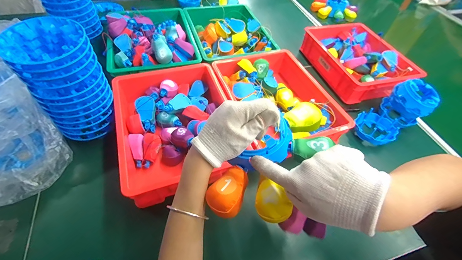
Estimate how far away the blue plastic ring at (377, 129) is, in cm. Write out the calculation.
Endpoints: (354, 128), (400, 128)
Real size ~ 12.7 cm
Apparent size = 400 - 354 = 46 px
Focal length ~ 220 px
Depth = focal length * real size / apparent size = 220 * 12.7 / 46 = 60.7 cm
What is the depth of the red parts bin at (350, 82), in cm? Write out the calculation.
Endpoints: (305, 27), (390, 93)
Real size ~ 38.5 cm
Apparent size = sqrt((390 - 305)**2 + (93 - 27)**2) = 108 px
Depth = focal length * real size / apparent size = 220 * 38.5 / 108 = 78.4 cm
